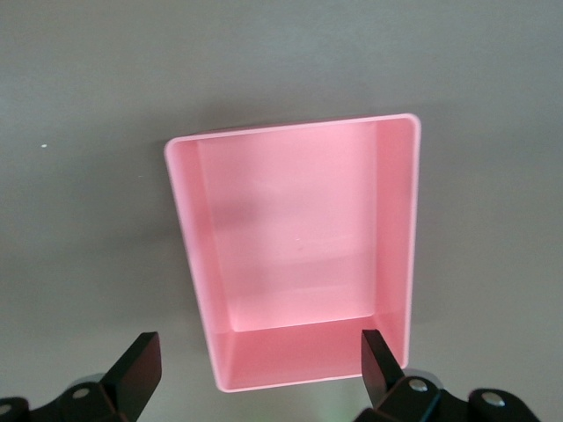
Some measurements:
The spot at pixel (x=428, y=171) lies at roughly 44.0 centimeters from the camera.
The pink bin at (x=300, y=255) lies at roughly 47.3 centimeters from the camera.
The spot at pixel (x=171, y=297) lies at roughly 48.3 centimeters from the camera.
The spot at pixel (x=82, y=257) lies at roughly 45.2 centimeters from the camera.
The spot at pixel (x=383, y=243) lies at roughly 44.5 centimeters from the camera.
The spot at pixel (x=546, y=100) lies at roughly 41.6 centimeters from the camera.
